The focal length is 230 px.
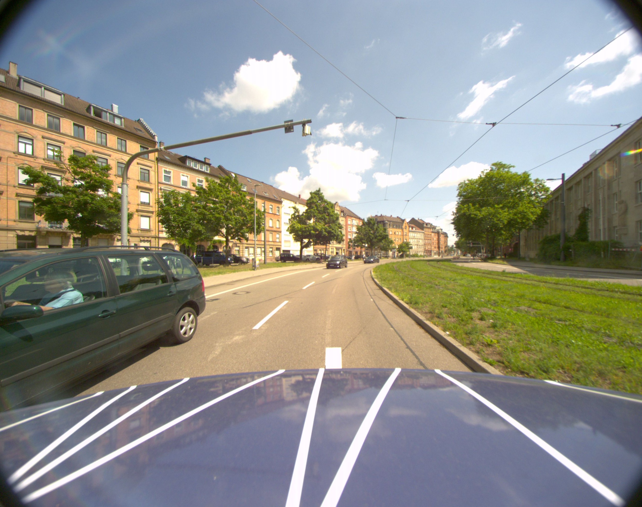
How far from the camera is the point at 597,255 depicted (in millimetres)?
18245

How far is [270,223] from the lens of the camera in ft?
176

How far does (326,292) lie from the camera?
34.2ft

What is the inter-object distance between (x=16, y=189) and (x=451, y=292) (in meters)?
40.4

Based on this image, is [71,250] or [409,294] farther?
[71,250]

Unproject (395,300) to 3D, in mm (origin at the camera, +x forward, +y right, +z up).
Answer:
(7521, 2458, -1480)

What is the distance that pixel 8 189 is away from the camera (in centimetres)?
2293

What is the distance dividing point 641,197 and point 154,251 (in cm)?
5430

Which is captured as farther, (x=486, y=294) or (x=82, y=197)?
(x=82, y=197)

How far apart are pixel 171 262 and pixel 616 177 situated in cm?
3898

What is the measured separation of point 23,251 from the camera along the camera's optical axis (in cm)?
2382

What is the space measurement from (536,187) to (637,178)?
20.0 metres

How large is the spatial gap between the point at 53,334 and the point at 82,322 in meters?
0.26

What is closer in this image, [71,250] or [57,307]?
[57,307]

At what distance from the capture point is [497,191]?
37.7 m

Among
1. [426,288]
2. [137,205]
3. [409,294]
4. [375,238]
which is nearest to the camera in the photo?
[409,294]

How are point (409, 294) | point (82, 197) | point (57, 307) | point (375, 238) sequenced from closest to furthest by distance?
1. point (57, 307)
2. point (409, 294)
3. point (82, 197)
4. point (375, 238)

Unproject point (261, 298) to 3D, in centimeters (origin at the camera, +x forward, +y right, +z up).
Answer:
(928, -249, -174)

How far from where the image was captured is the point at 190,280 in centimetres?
461

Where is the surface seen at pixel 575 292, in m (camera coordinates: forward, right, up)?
(8.65, 9.71, -1.40)

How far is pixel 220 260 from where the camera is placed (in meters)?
28.6

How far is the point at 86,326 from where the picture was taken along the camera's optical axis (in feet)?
8.25

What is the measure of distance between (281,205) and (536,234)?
62.2 m
